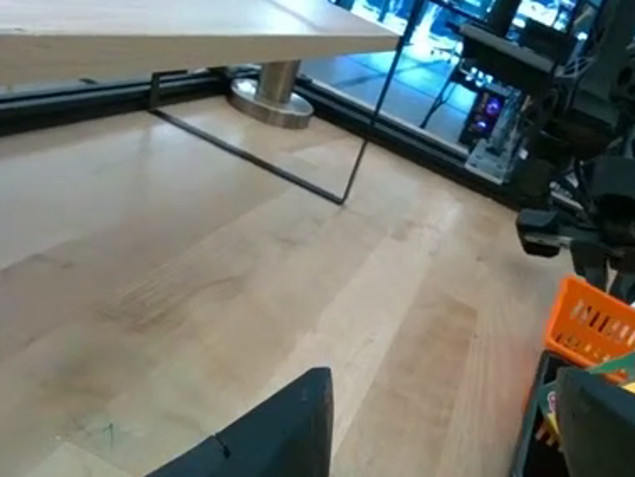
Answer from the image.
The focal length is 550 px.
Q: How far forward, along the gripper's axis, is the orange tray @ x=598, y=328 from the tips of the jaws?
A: 25.4 centimeters more.
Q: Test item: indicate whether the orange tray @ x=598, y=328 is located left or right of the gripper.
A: right
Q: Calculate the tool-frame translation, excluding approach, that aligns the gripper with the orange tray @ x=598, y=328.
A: Move the gripper 13.4 centimeters to the right and 9.9 centimeters down.
